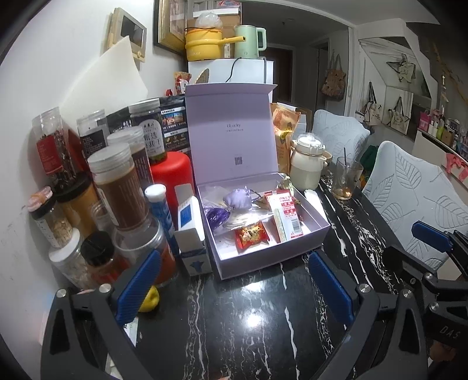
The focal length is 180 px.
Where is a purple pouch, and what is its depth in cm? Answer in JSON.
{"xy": [237, 199], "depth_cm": 37.4}
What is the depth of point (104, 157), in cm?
15.9
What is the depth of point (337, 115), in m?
0.764
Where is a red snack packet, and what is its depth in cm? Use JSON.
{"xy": [251, 235], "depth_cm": 33.6}
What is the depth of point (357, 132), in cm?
58.2
